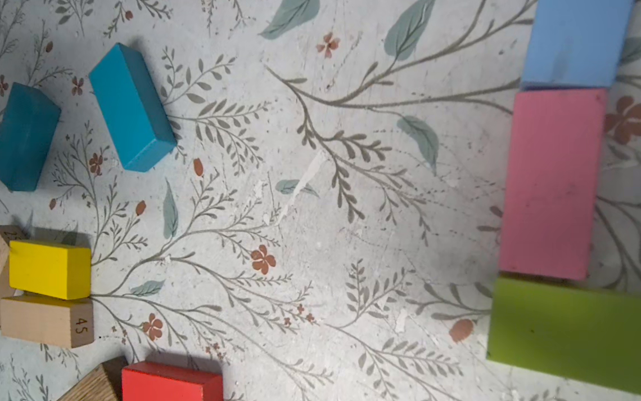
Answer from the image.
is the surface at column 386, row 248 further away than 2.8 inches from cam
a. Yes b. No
a. Yes

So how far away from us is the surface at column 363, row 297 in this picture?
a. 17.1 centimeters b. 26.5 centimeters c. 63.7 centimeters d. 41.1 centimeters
a. 17.1 centimeters

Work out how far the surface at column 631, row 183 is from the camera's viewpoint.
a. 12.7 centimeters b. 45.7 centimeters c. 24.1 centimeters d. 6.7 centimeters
a. 12.7 centimeters

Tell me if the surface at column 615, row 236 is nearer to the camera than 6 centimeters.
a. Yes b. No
b. No

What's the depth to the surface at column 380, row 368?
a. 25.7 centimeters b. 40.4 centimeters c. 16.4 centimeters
c. 16.4 centimeters

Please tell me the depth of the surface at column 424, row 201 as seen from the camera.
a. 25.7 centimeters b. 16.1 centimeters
b. 16.1 centimeters

